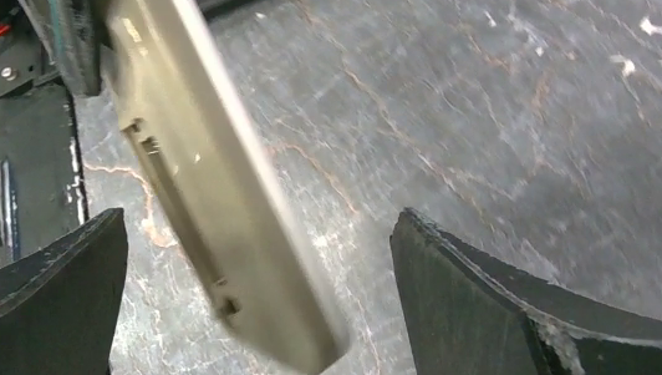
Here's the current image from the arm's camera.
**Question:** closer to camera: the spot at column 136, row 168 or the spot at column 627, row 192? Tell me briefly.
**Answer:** Should be the spot at column 627, row 192.

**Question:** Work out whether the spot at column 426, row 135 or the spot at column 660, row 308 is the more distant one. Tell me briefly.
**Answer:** I'd go with the spot at column 426, row 135.

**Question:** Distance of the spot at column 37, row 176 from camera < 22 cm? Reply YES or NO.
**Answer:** NO.

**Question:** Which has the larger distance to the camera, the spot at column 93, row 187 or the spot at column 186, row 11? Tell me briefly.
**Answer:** The spot at column 93, row 187 is the farther one.

